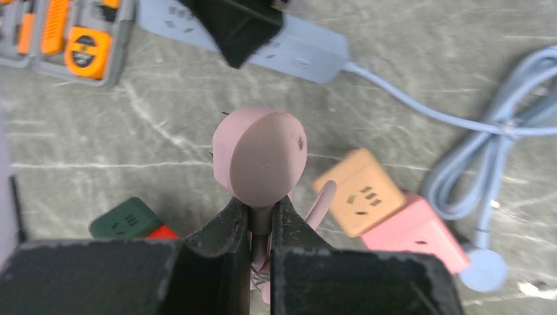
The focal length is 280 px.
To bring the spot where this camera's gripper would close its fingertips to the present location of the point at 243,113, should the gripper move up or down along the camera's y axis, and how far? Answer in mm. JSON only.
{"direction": "up", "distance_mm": 34}

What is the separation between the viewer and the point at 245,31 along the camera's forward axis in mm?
211

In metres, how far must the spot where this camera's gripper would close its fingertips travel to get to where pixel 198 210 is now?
0.20

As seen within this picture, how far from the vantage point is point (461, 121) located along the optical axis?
10.01 inches

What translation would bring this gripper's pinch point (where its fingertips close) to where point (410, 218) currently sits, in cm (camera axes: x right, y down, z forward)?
(11.0, 2.9, 7.1)

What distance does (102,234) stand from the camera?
11.33 inches

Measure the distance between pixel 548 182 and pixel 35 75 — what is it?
0.61m

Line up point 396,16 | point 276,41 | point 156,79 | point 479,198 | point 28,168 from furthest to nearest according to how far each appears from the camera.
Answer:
1. point 28,168
2. point 156,79
3. point 396,16
4. point 479,198
5. point 276,41

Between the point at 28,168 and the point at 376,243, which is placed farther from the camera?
the point at 28,168

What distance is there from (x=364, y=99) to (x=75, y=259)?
0.937ft

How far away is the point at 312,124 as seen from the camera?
0.30 metres

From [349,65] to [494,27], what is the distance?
0.437ft

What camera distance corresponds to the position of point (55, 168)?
1.261 feet

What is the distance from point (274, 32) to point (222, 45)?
0.170 ft

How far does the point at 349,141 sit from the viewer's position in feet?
0.95

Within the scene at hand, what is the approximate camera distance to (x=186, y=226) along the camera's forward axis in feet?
1.10

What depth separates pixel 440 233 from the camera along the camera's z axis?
0.21 m

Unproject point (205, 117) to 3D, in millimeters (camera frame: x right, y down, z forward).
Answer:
(-83, -49, 329)

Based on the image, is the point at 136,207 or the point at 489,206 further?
the point at 136,207

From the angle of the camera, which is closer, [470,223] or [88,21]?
[470,223]

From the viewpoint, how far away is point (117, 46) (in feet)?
1.12

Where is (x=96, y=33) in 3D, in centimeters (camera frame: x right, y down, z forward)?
(-21.9, -15.2, 33.8)

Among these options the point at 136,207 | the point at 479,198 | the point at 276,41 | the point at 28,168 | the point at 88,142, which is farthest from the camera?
the point at 28,168

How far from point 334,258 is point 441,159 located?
27.8 cm

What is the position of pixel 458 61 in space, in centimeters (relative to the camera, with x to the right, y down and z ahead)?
(17.0, -9.3, 26.5)

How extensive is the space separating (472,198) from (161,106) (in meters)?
0.35

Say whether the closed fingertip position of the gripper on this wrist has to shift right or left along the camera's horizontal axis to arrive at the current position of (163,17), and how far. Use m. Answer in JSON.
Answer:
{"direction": "left", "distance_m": 0.079}
